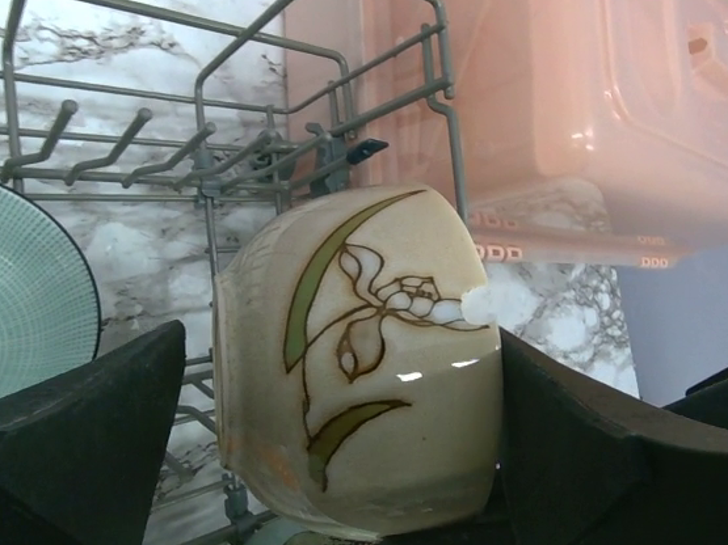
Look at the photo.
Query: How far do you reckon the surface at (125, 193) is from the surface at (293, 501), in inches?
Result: 8.8in.
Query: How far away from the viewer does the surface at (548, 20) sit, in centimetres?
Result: 21.6cm.
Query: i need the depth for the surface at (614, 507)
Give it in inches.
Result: 2.8in.
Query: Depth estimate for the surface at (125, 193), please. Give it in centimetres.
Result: 29.0cm.
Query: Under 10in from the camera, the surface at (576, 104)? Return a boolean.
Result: True
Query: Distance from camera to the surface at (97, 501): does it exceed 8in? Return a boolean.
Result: False
